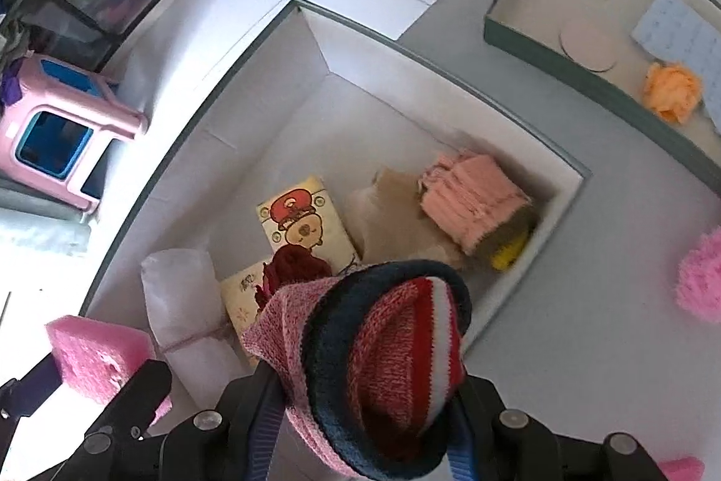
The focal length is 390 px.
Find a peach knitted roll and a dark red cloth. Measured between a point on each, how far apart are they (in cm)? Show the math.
Peach knitted roll: at (472, 201), depth ~ 22.7 cm
Dark red cloth: at (297, 267), depth ~ 24.4 cm
Gap in the image plane ~ 11.6 cm
Depth gap = 24.4 - 22.7 = 1.7 cm
Total distance = sqrt(gap in the image plane**2 + depth gap**2) = sqrt(11.6**2 + 1.7**2) = 11.7 cm
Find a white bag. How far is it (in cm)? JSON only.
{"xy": [181, 299], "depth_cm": 24.9}
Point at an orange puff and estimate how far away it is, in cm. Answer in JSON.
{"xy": [671, 89], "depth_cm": 20.6}
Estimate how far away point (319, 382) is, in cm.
8.4
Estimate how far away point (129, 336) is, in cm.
14.7
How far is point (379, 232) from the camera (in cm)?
25.5
